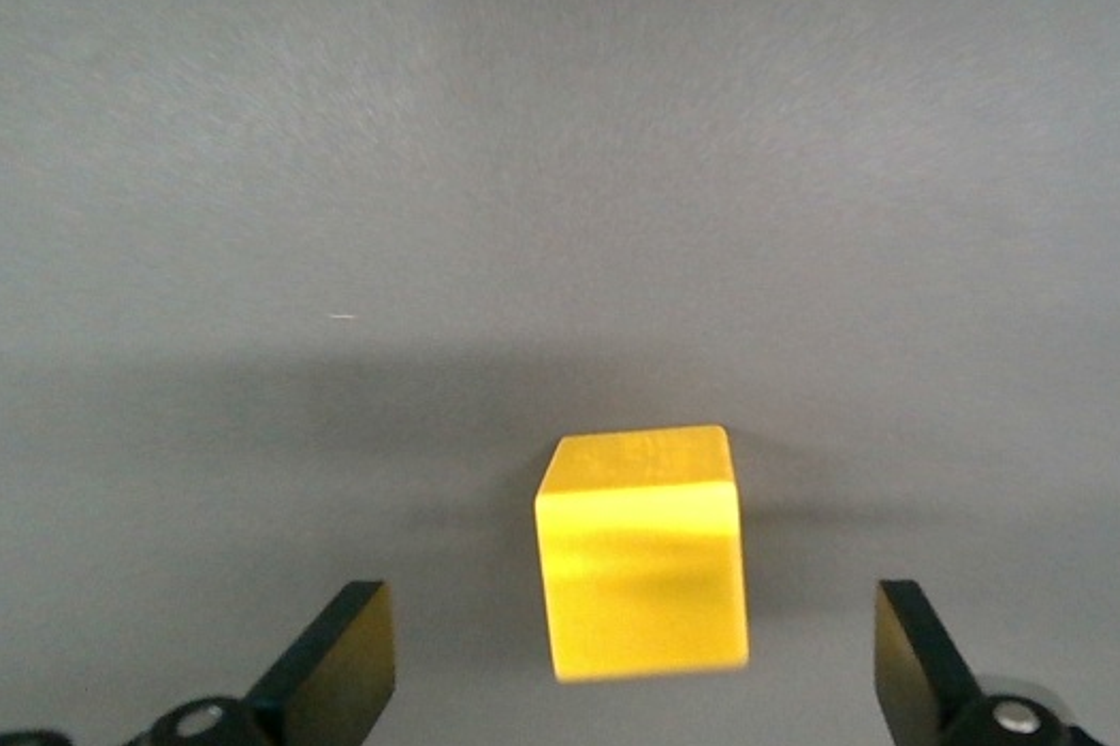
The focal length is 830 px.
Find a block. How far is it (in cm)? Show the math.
Location: (638, 553)
Opposite edges: (539, 562), (741, 545)
Size in pixels = √((741 - 539)² + (562 - 545)²) = 203 px
True size ≈ 4.6 cm
Distance from the camera = focal length · true size / size in pixels = 830 · 4.6 / 203 = 18.8 cm
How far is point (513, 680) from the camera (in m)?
0.251
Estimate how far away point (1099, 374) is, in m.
0.241
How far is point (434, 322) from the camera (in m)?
0.234
